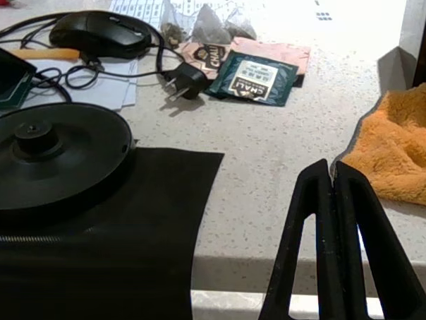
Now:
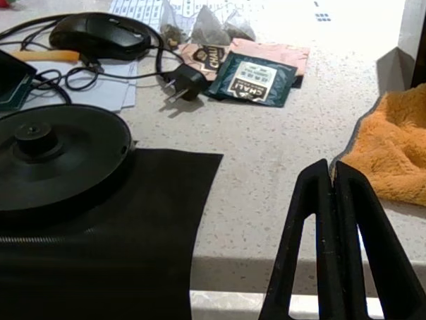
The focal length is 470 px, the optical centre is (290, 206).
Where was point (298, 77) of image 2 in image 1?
[299, 76]
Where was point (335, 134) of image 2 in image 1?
[336, 133]
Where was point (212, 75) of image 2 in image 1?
[213, 74]
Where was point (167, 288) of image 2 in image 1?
[168, 288]
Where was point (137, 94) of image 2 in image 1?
[138, 92]
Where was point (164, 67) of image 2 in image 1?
[165, 66]
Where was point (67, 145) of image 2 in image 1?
[67, 143]
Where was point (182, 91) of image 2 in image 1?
[183, 90]
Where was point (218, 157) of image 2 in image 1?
[219, 156]
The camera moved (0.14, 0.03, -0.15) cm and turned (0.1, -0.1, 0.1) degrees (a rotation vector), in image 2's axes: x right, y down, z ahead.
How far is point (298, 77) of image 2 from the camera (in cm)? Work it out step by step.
Match in image 1: (299, 76)
Lens distortion: small
Corrected for the turn = (299, 76) rotated by (-0.1, 0.1, -0.1) degrees = (300, 77)
Shift in x = 300 - 298 = 2 px, too small to triangulate
Depth ≈ 49.7 cm
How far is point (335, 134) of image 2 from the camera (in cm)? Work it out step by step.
Match in image 1: (336, 133)
Lens distortion: small
Corrected for the turn = (336, 133) rotated by (-0.1, 0.1, -0.1) degrees = (337, 134)
Shift in x = 337 - 335 = 2 px, too small to triangulate
Depth ≈ 42.1 cm
